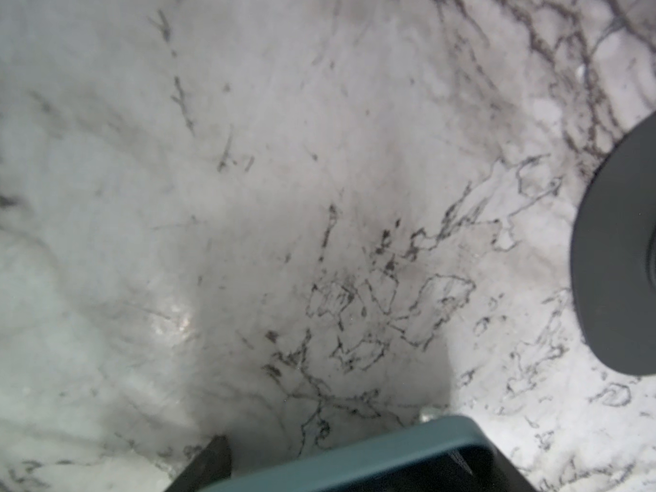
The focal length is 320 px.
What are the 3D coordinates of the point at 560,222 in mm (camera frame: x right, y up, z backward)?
(60, 5, -80)

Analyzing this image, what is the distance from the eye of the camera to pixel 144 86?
67 millimetres

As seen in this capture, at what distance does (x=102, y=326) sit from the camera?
3.07 inches

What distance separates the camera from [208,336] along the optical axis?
0.081 m

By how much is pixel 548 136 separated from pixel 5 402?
0.473 ft

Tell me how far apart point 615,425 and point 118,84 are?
0.164 meters

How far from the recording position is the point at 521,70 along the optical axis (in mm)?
71

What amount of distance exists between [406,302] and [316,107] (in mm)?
49

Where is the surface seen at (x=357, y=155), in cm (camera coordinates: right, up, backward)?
(0.7, 1.8, -7.3)

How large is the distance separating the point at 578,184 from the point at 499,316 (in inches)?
1.44

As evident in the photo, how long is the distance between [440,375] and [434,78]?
0.071 meters

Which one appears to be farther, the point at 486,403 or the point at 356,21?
the point at 486,403

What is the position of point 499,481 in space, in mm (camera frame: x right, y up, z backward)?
(40, -52, -71)

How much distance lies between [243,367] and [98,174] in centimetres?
5.2

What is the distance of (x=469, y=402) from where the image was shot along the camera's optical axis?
0.302 feet

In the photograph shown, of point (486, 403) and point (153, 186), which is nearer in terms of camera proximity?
point (153, 186)

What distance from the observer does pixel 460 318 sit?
0.085 m

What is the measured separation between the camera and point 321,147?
72mm

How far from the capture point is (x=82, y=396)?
8.2 centimetres

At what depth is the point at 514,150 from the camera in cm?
7.5
